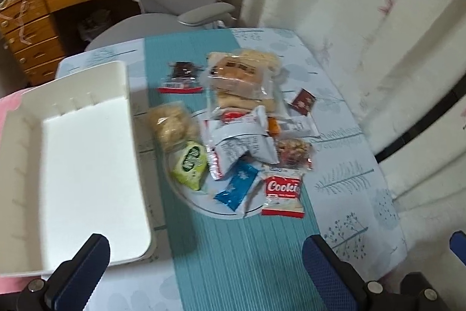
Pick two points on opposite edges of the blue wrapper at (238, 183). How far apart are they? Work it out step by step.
Actual size ~ 7.6 cm
Edge pixels: (224, 205), (251, 163)
Size in pixels = sqrt((251 - 224)**2 + (205 - 163)**2) = 50 px
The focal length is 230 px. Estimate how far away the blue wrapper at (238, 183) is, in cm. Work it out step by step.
Distance from the camera = focal length * actual size / size in pixels = 230 * 7.6 / 50 = 35.0 cm
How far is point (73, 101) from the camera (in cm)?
37.5
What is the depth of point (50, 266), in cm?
27.9
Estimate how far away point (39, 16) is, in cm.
76.0
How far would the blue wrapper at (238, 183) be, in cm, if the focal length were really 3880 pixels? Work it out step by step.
Distance from the camera = focal length * actual size / size in pixels = 3880 * 7.6 / 50 = 589.8 cm
